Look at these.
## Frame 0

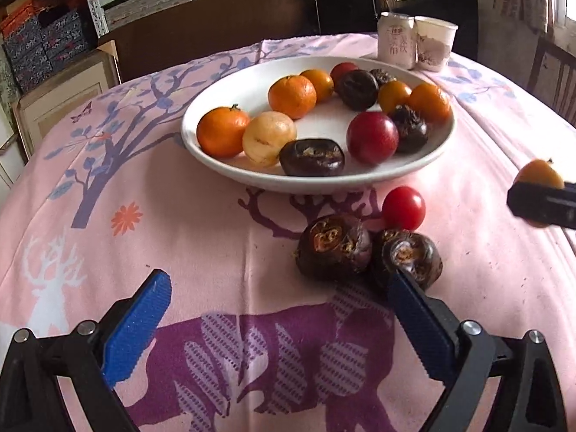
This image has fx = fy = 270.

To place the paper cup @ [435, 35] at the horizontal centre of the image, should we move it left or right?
Left.
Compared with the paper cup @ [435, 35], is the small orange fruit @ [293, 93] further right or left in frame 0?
Left.
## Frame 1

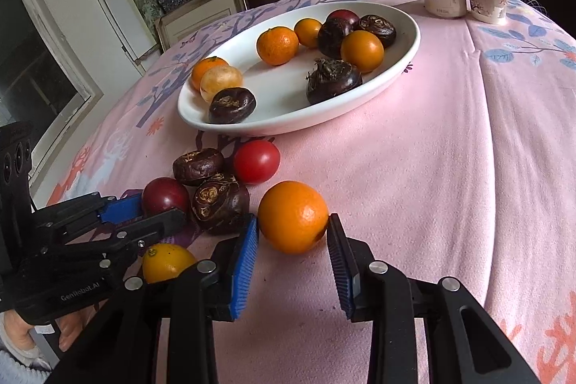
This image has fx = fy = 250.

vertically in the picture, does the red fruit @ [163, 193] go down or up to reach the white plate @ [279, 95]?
Up.
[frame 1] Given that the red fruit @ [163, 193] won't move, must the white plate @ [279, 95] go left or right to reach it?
Left.
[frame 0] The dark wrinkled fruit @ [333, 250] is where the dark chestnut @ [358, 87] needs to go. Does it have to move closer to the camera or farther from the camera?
Closer.
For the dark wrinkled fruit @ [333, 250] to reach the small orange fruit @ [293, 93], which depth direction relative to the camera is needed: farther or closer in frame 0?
Farther.
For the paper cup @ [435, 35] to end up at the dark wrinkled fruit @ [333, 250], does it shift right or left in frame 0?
Left.
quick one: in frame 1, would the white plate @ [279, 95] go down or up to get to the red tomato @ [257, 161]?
Down.
